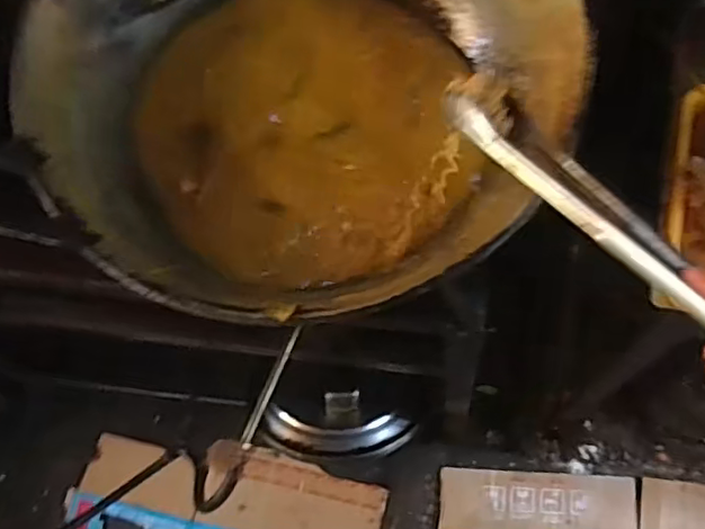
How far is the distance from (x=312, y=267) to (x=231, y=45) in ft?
0.957

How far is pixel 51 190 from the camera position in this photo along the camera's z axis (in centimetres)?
66.1

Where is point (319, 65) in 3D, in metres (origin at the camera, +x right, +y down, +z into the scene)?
(-0.032, -0.220, 0.780)

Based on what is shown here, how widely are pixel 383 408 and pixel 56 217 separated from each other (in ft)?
2.471

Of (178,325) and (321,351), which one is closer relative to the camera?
(321,351)

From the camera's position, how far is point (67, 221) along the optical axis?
25.62 inches

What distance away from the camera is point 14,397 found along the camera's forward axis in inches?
63.36

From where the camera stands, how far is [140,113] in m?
0.764

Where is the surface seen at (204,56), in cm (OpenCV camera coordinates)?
(-16.0, -22.7, 79.0)

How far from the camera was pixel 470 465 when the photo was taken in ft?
4.331

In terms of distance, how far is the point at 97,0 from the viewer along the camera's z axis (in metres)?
0.769

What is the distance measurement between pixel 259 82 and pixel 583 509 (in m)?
1.000

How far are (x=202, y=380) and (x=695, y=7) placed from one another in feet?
3.412

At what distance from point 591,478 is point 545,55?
926 millimetres

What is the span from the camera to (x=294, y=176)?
2.407 feet

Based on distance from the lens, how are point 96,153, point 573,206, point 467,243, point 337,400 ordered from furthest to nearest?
point 337,400 > point 96,153 > point 467,243 > point 573,206

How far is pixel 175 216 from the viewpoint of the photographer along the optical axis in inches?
28.02

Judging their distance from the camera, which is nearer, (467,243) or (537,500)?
(467,243)

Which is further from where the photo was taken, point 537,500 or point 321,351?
point 537,500

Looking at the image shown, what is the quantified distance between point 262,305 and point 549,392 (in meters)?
0.923

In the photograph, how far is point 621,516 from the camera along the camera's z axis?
122.1 centimetres

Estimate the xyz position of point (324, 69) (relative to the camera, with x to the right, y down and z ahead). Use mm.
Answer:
(-26, -216, 778)

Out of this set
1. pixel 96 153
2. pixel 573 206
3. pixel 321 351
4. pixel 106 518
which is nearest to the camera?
pixel 573 206
